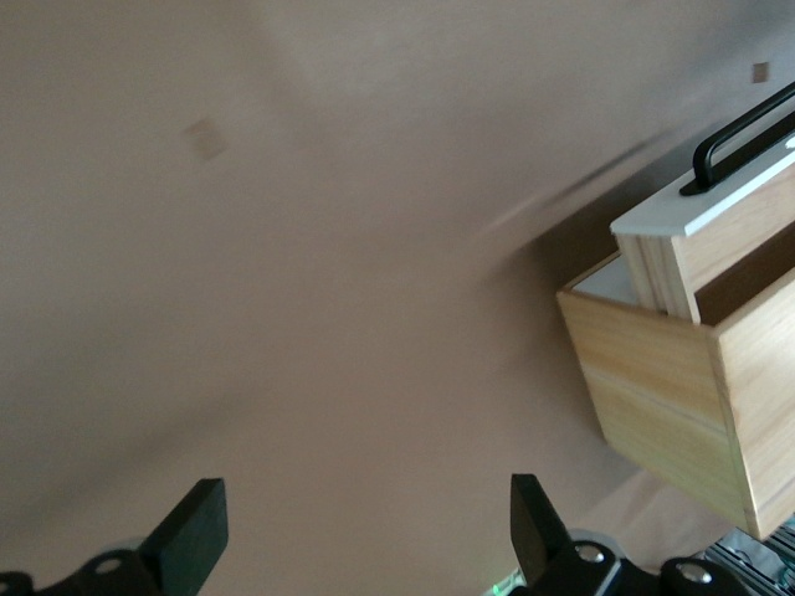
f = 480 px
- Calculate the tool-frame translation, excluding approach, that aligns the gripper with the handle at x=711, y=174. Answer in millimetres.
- Right: 274 millimetres, then up: 151 millimetres
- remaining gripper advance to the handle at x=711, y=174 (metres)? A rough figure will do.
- About 0.26 metres
